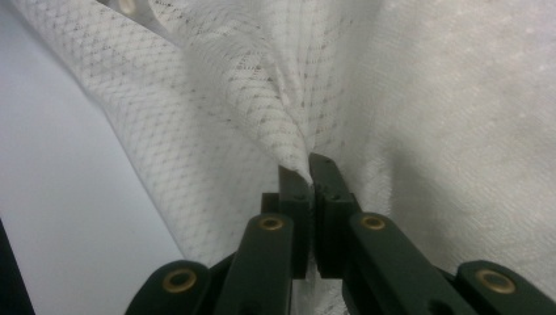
### If I'm looking through this camera, how far away is the surface at 176,185, in cm? Format: JSON
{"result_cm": 15.9}

### Give the depth of the surface at 99,151 relative to the camera. Use cm. Format: JSON
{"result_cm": 17.1}

### Please determine how far apart the surface at 158,162 and the surface at 176,185 are. Use cm. Format: JSON
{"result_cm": 1.7}

